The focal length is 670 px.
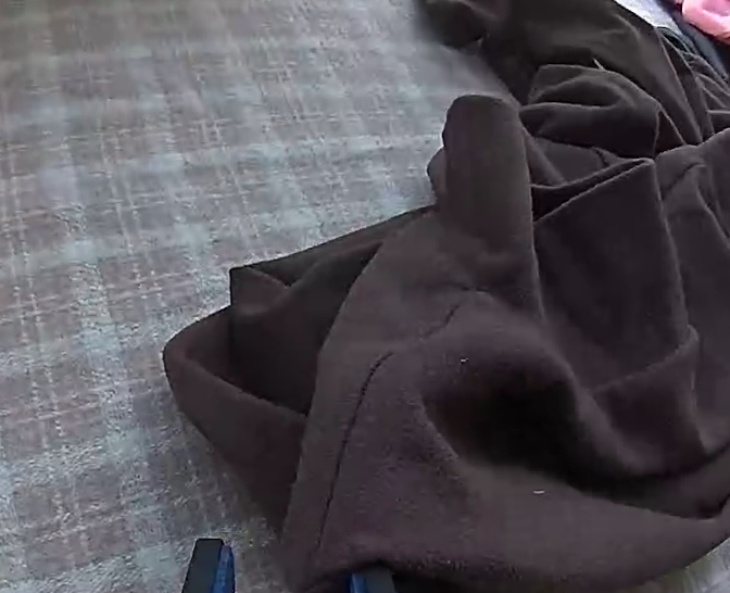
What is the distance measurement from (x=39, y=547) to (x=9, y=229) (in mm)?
145

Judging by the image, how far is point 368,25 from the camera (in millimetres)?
450

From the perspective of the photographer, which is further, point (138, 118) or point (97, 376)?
point (138, 118)

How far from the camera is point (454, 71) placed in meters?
0.453

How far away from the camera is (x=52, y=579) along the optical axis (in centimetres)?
20.5

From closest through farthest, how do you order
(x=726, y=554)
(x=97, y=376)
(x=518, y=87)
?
1. (x=97, y=376)
2. (x=726, y=554)
3. (x=518, y=87)

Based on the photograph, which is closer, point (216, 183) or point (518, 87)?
point (216, 183)

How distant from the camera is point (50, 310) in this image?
260mm

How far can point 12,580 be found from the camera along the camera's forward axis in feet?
0.654

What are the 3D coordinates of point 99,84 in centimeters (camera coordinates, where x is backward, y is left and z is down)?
(-33.7, 14.2, -12.1)

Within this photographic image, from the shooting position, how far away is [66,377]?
248 millimetres

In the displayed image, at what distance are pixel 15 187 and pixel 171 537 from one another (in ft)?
0.591

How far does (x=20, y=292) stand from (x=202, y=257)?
84 mm

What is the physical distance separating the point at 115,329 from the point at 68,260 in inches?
1.63

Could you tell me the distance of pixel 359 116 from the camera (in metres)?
0.391

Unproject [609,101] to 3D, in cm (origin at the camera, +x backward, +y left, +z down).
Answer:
(-35.9, -14.2, -11.4)

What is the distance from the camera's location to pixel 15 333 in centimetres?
24.9

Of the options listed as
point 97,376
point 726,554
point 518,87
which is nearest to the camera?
point 97,376

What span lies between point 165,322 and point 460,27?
0.318 m

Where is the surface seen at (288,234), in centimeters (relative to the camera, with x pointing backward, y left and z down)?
(-32.4, 3.7, -3.1)

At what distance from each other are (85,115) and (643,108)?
11.99 inches

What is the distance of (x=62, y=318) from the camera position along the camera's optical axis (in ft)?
0.854

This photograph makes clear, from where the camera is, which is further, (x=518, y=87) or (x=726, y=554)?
(x=518, y=87)
